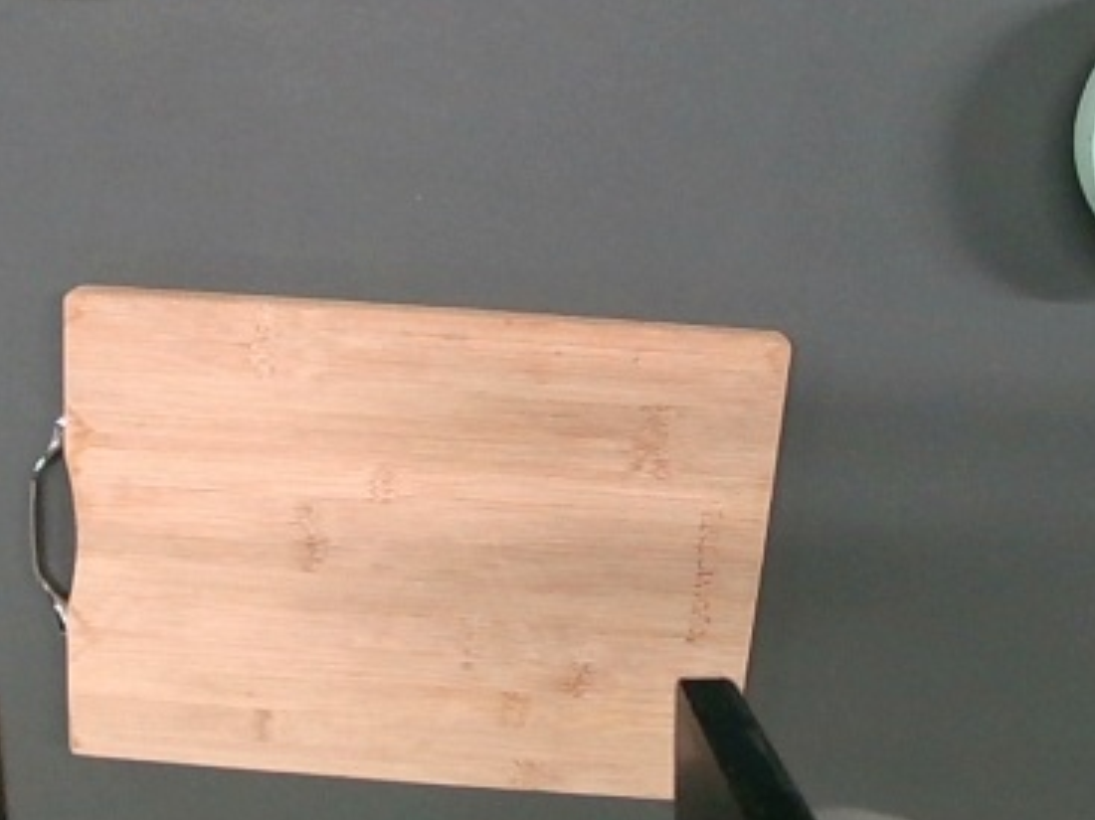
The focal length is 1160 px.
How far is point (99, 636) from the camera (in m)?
0.570
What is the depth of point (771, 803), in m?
0.118
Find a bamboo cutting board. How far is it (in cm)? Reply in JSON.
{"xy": [401, 544], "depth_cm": 55.2}
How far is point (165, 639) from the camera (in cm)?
56.9
